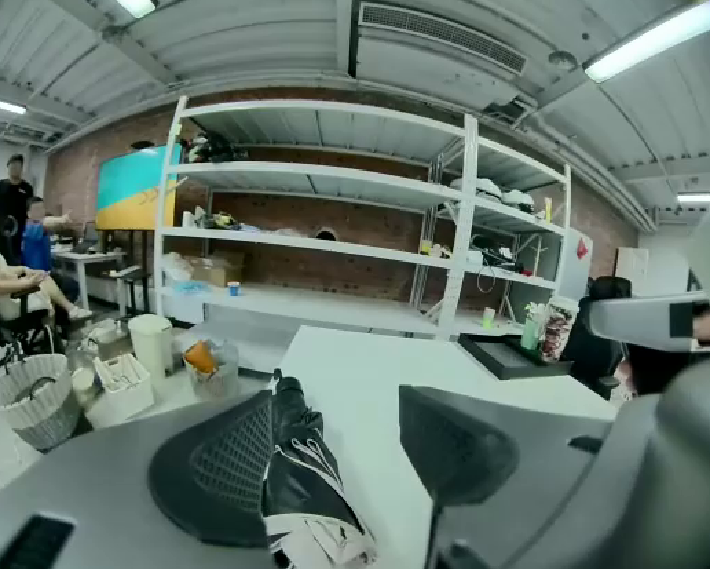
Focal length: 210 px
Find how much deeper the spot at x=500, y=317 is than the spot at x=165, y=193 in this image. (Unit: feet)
Roughly 2.3 ft
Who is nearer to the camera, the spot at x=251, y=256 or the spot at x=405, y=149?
The spot at x=405, y=149
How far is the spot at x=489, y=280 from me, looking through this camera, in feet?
Roughly 6.1 ft
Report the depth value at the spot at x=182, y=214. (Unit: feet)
Roughly 5.2 ft
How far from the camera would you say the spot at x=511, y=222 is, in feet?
Roughly 4.5 ft
